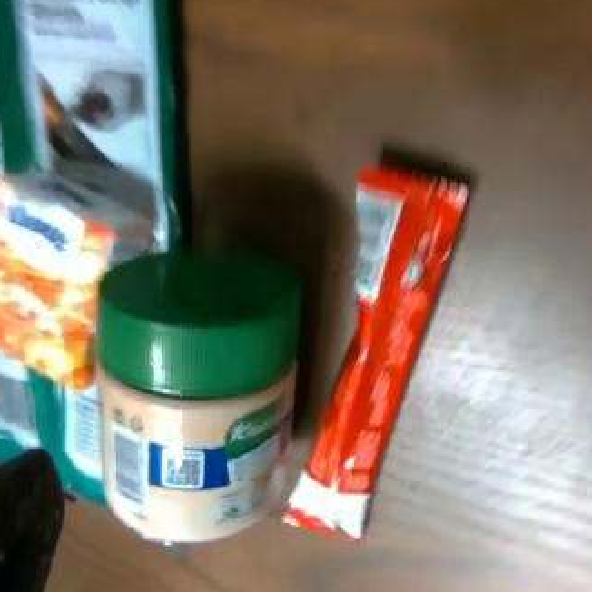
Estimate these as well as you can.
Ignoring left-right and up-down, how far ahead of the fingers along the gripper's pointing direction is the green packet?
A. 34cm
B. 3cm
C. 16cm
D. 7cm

C

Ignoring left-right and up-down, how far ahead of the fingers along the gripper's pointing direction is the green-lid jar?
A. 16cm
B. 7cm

B

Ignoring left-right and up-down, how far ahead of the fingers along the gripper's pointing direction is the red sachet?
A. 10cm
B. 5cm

A

